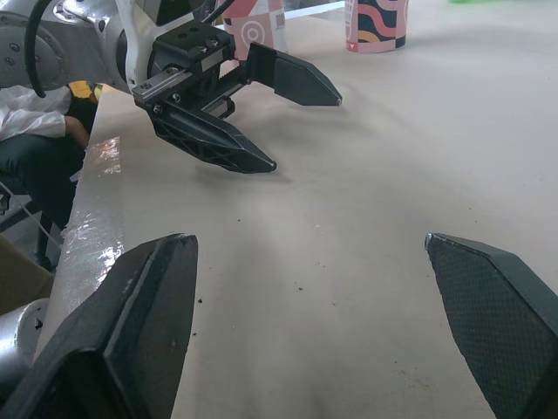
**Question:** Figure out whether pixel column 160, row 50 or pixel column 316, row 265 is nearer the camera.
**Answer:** It looks like pixel column 316, row 265 is nearer.

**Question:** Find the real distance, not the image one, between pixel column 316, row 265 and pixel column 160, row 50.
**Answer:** Close to 154mm.

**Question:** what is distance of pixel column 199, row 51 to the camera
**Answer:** Looks like 197mm.

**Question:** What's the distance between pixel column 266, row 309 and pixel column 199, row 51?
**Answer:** About 153mm, straight-line.

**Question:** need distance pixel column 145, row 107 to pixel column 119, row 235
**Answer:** approx 71mm

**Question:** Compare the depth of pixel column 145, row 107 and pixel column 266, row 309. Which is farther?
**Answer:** Pixel column 145, row 107, it's more distant.

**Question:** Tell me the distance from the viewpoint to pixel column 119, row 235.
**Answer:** The camera is 172mm from pixel column 119, row 235.

